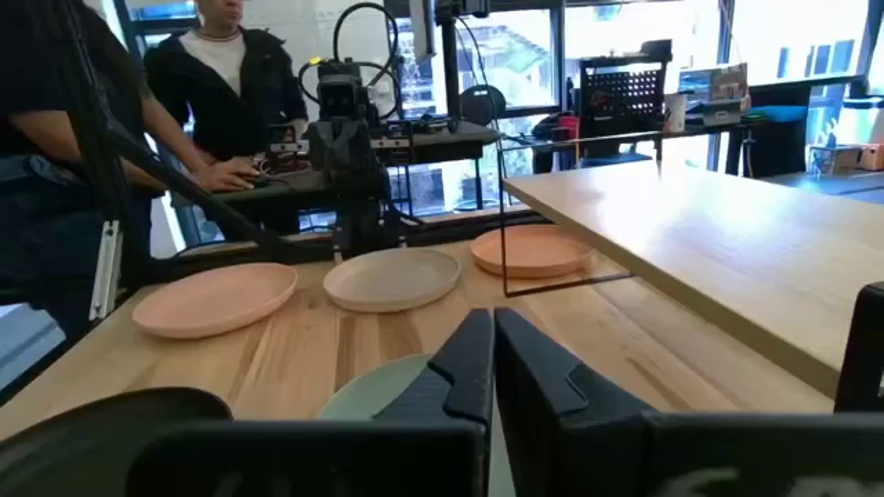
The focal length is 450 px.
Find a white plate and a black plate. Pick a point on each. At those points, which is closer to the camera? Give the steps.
White plate: at (394, 280), depth: about 63.6 cm
Black plate: at (69, 457), depth: about 34.0 cm
Compare the depths: 34.0 < 63.6
Closer: black plate
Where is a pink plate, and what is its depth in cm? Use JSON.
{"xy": [213, 303], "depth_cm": 61.1}
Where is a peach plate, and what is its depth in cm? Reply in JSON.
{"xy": [547, 253], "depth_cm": 68.3}
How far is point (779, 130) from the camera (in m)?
3.106
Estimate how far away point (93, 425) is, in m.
0.360
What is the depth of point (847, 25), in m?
3.703
